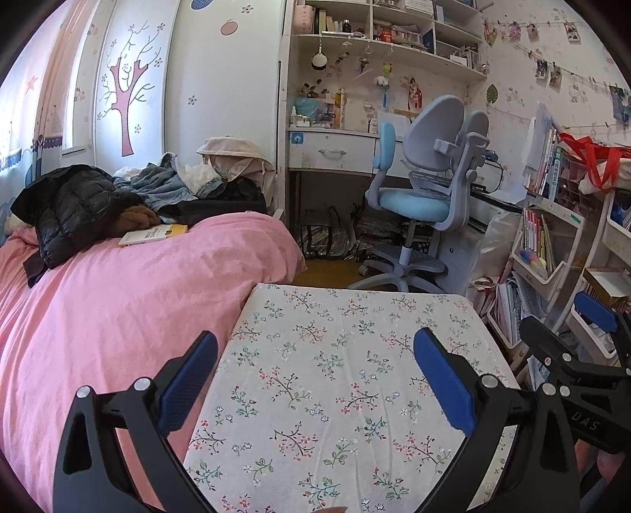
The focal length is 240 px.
the surface at 308,455 distance to camera (centimetres): 21.5
the surface at 213,305 z-depth (centimetres): 39.0
real distance the surface at 300,88 to the surface at 460,289 (centimetres): 146.2
excess range of the surface at 486,175 relative to the surface at 405,196 (centimetres): 21.2
the surface at 213,281 depth from viewpoint (centimetres): 44.1
the surface at 460,289 depth estimate (centimetres): 100.0
the surface at 300,88 depth estimate (centimetres): 121.8
